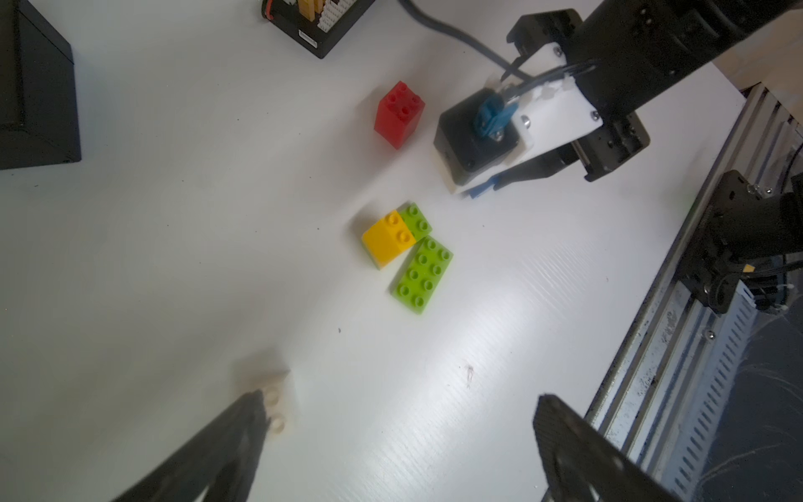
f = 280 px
gripper tip distance to the black box at x=319, y=40 (cm): 30.5
the yellow brick at x=389, y=239 horizontal offset from tool tip (cm; positive means left): 0.9
the yellow brick at x=389, y=239 forward offset from the fingertips along the tool axis (cm): 14.7
